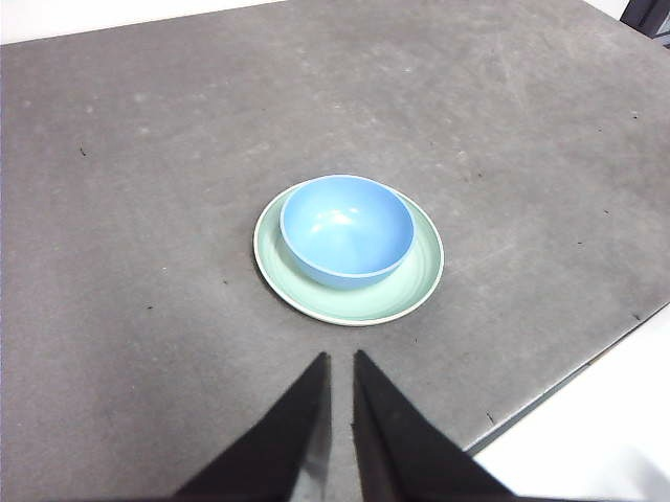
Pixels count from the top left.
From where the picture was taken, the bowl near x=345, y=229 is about 21 inches away.
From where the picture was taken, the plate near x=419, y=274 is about 20 inches away.
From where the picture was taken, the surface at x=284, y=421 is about 3 inches away.
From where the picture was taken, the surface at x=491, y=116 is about 28 inches away.
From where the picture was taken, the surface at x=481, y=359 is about 18 inches away.
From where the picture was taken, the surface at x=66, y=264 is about 18 inches away.
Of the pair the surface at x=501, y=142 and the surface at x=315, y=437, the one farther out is the surface at x=501, y=142.
